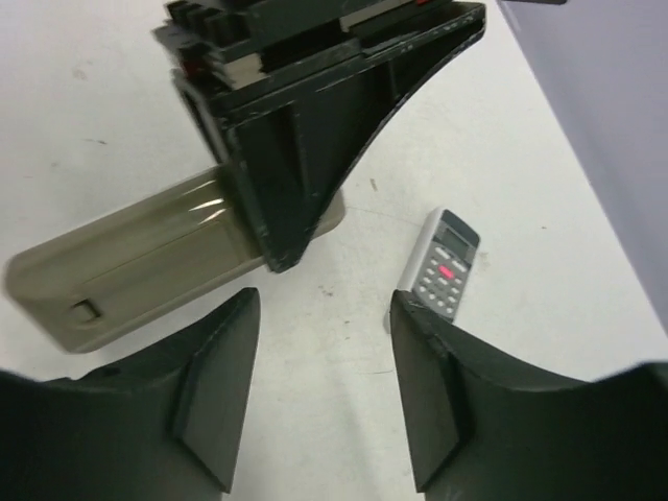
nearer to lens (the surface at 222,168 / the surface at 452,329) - The surface at 452,329.
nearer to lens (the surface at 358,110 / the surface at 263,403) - The surface at 358,110.
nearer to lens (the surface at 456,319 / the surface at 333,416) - The surface at 333,416.
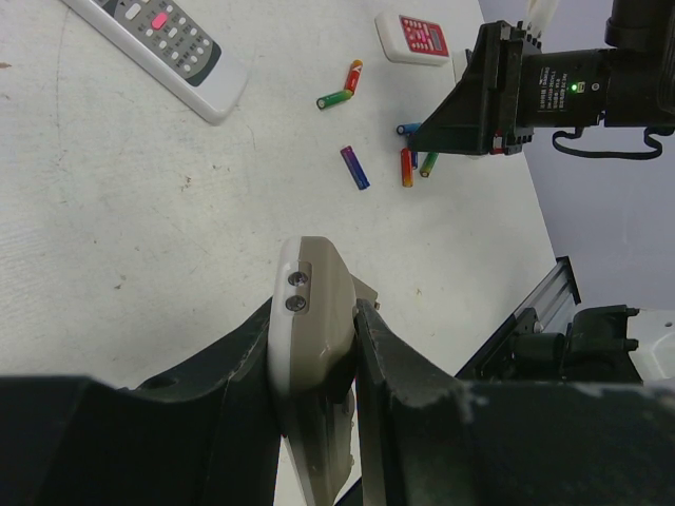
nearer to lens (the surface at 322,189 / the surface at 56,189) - The surface at 56,189.
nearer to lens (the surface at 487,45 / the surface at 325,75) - The surface at 487,45.
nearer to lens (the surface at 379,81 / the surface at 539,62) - The surface at 539,62.
